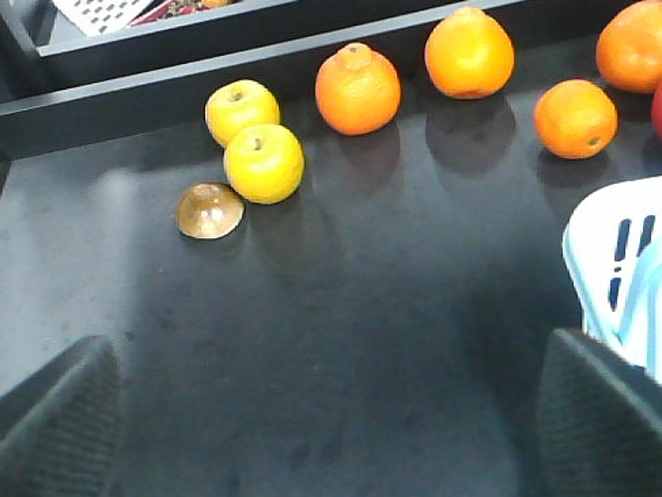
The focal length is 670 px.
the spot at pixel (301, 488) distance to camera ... 51.2 cm.
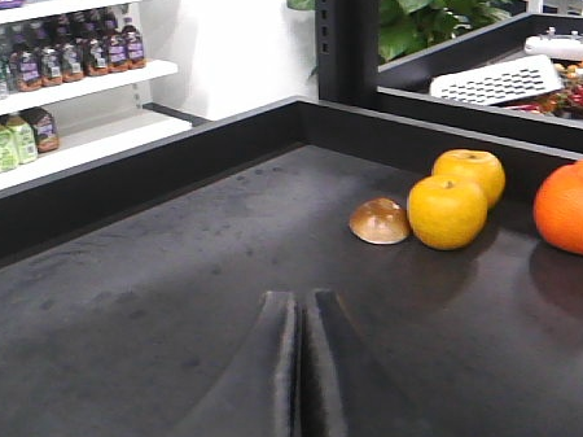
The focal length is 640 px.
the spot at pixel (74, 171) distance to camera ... 75.6 cm.
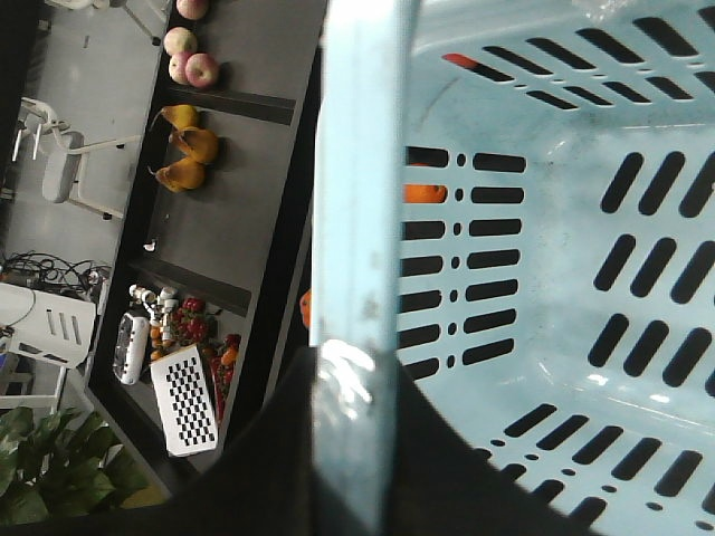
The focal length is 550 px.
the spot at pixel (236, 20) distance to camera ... 129.7 cm.
